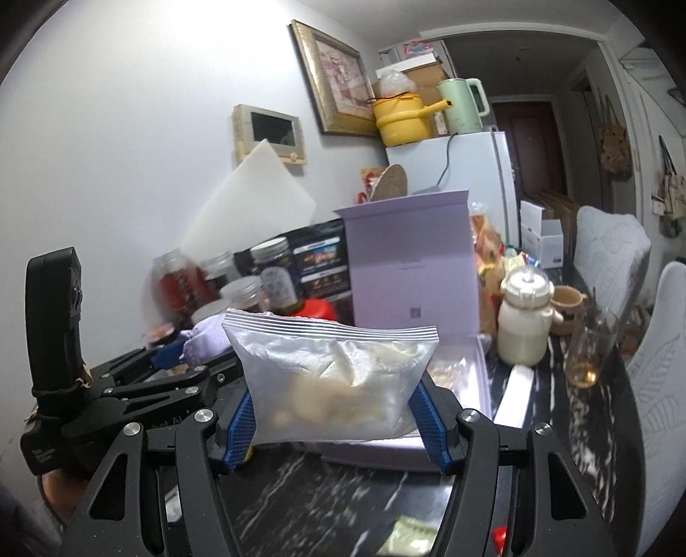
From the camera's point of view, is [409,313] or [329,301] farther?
[329,301]

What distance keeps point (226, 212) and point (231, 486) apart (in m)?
0.502

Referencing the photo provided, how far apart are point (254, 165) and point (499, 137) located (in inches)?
34.39

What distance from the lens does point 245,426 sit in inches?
3.08

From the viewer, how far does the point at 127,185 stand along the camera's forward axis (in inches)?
12.97

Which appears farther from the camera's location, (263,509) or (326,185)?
(326,185)

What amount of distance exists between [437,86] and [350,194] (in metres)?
0.631

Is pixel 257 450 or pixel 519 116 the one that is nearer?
pixel 257 450

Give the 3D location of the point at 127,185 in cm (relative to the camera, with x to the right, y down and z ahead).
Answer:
(-37.3, -19.0, 33.1)

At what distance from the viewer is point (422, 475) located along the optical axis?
260 millimetres

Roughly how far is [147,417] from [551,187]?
4.163 m

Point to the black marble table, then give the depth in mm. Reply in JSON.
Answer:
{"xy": [322, 505], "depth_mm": 251}

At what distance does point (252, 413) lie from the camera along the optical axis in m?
0.087

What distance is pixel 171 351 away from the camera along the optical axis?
0.175 m

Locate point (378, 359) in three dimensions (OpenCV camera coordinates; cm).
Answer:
(1.6, 2.7, 10.3)

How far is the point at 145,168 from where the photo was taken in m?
0.353

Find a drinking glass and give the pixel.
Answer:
(591, 346)

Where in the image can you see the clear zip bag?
[329, 377]

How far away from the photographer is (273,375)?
0.092 meters

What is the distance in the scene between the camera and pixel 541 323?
311 mm

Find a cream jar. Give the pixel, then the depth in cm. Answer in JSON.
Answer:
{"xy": [525, 330], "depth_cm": 32.6}
